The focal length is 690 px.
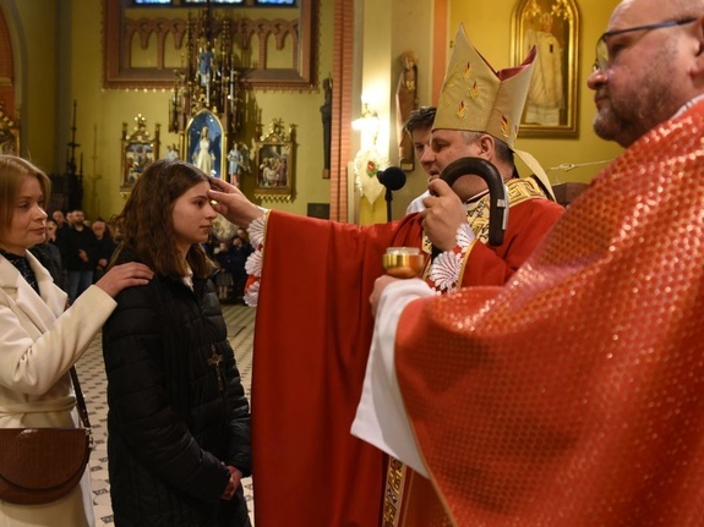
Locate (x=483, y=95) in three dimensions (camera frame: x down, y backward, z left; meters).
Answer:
(-0.52, -2.20, -0.41)

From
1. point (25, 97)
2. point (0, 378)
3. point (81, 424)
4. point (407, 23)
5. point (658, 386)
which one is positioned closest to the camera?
point (658, 386)

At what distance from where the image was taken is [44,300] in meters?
2.16

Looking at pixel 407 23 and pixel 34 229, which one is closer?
pixel 34 229

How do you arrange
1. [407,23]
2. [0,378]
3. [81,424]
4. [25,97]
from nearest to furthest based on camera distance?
[0,378] → [81,424] → [407,23] → [25,97]

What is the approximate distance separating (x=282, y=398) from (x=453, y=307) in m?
1.03

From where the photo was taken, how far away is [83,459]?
1.85 meters

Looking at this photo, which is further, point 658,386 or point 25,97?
point 25,97

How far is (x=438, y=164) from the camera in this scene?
86.4 inches

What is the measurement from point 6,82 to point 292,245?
47.9 ft

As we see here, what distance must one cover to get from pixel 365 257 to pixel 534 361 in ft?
3.66

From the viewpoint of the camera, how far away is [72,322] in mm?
1821

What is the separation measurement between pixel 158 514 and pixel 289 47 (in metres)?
16.2

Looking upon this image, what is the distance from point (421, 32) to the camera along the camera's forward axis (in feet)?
30.7

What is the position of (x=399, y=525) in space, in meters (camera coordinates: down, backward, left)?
(0.61, -1.59, -0.11)

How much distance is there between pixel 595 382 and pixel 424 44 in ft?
29.4

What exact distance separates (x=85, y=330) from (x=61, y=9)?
56.5 ft

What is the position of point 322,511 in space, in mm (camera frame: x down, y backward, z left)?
(726, -2001, 86)

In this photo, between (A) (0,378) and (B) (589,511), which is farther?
(A) (0,378)

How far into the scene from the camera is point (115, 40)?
55.4 ft

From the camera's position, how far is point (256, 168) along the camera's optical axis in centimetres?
1671

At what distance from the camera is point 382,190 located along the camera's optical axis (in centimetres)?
985

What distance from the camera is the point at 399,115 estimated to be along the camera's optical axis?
30.7 ft
